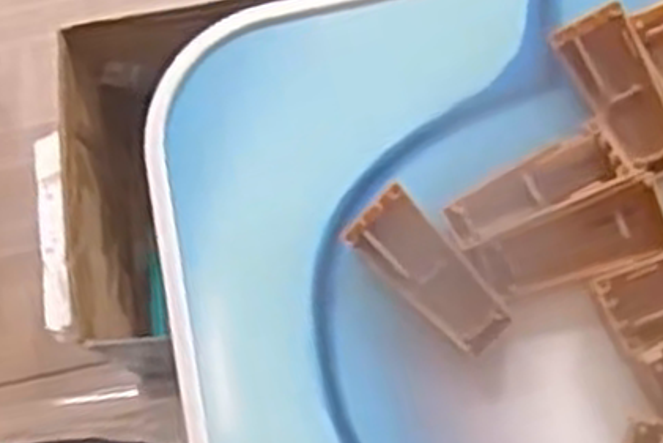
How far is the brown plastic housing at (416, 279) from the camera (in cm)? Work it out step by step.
Opposite edges: (367, 205), (494, 340)
True span ~ 4.9 cm
Span in the image = sqrt((494 - 367)**2 + (340 - 205)**2) = 185 px
Focal length ~ 1170 px
Distance = focal length * true span / span in the image = 1170 * 4.9 / 185 = 31.0 cm
